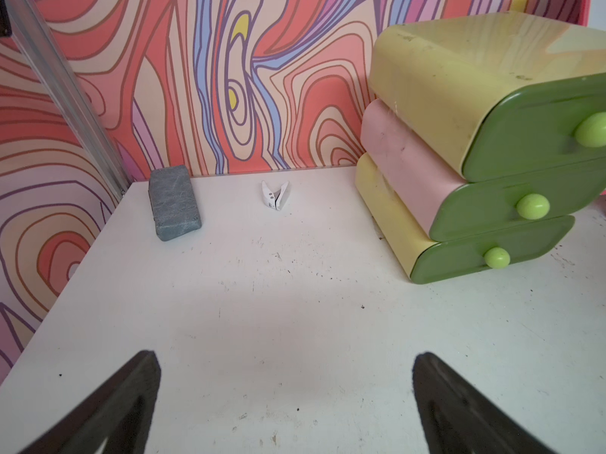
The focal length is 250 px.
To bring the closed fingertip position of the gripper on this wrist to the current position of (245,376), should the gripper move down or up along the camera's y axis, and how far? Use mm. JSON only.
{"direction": "down", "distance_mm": 100}

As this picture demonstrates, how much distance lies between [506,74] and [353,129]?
0.342m

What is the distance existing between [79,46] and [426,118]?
0.516 metres

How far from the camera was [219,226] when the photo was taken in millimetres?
420

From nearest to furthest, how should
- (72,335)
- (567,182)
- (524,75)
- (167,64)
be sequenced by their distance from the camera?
1. (524,75)
2. (567,182)
3. (72,335)
4. (167,64)

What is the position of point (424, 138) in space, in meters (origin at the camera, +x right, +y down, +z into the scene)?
(0.119, -0.082, 0.256)

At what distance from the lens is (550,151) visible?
20.3cm

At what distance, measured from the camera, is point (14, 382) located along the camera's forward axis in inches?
10.49

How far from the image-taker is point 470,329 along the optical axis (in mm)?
298

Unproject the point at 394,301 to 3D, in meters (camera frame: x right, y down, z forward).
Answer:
(0.113, 0.086, 0.324)

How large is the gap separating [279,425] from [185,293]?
7.48 inches

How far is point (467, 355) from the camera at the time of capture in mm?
280

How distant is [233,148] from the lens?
51.8 cm

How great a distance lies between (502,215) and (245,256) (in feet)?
1.015

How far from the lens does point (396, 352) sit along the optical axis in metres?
0.284

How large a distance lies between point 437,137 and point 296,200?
264 mm

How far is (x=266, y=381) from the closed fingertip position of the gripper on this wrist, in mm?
202

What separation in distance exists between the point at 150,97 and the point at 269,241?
32.9 cm

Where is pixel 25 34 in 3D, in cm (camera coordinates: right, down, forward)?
(-39.3, -25.5, 33.7)

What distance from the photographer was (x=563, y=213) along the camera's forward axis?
0.916 ft

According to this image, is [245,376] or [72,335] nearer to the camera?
[245,376]

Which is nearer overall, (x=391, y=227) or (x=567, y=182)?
(x=567, y=182)

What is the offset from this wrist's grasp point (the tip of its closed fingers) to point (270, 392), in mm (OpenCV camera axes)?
(-29, 108, 164)

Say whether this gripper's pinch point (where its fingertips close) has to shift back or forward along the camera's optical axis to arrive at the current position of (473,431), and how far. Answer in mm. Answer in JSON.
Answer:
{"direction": "back", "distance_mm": 24}

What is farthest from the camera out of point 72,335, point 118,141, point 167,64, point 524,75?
point 118,141

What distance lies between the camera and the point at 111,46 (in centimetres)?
38.5

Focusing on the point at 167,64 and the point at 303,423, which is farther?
the point at 167,64
